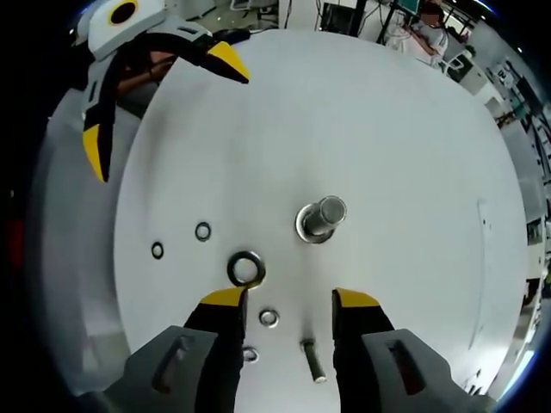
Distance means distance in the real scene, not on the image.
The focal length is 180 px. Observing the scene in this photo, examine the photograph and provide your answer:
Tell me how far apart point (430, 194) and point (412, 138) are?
83mm

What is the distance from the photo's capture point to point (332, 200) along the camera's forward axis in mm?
106

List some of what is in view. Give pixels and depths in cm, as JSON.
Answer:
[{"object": "small bolt", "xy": [313, 360], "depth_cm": 11.2}]

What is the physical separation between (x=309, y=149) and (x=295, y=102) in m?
0.074

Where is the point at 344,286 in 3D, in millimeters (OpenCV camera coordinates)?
(59, 72, 155)

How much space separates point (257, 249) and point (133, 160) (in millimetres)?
214

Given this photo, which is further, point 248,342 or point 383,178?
point 383,178

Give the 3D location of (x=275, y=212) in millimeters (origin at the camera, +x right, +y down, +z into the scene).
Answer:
(-6, 2, 171)

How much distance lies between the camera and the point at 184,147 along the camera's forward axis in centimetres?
18.8

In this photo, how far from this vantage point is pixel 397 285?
0.505ft

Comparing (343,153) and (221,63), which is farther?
(343,153)

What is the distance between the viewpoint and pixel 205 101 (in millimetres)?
206

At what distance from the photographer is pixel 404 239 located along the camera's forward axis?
0.165 m

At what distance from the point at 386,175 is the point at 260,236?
0.501 feet

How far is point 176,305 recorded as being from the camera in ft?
0.484

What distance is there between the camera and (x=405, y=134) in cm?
19.8

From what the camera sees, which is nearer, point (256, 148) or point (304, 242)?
point (304, 242)

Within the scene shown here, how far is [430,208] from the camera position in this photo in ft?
0.571
